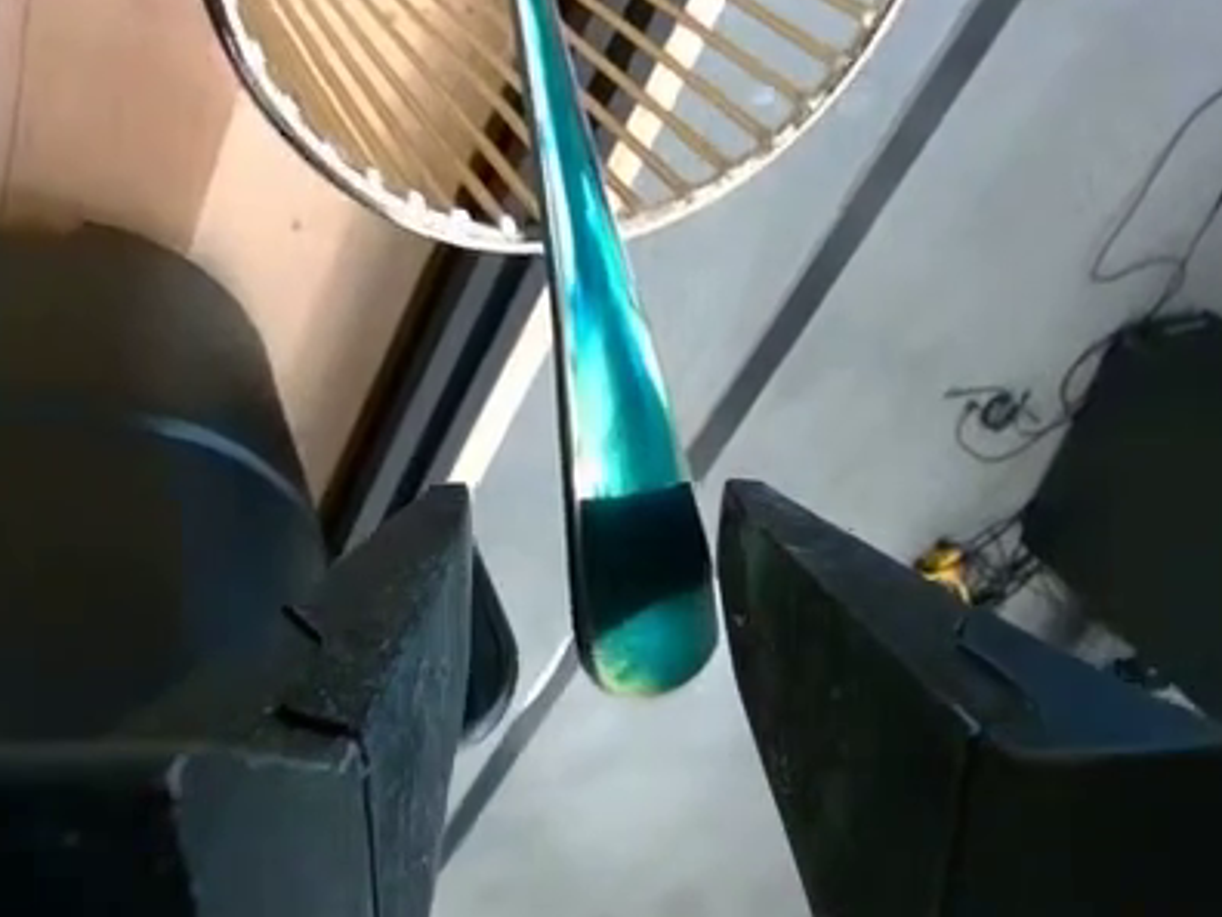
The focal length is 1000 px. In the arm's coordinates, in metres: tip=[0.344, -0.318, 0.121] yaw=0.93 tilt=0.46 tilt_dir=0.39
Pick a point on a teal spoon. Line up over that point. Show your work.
Teal spoon: pixel (603, 483)
Where the gripper would land: (609, 539)
Offset right in the picture ≈ -0.004 m
Offset up in the picture ≈ 0.014 m
Picture right, in the arm's axes = (cos(yaw), sin(yaw)) = (cos(0.93), sin(0.93)) = (0.598, 0.802)
Picture up, in the arm's axes = (-sin(yaw), cos(yaw)) = (-0.802, 0.598)
Move = offset right × picture right + offset up × picture up = -0.004 × (0.598, 0.802) + 0.014 × (-0.802, 0.598) = (-0.014, 0.005) m
Target = tip + move = (0.344, -0.318) + (-0.014, 0.005) = (0.330, -0.313) m
Distance to move = √((-0.014)² + 0.005²) = 0.015 m
Lined up already (within 0.02 m)? 0.015 < 0.02, so yes
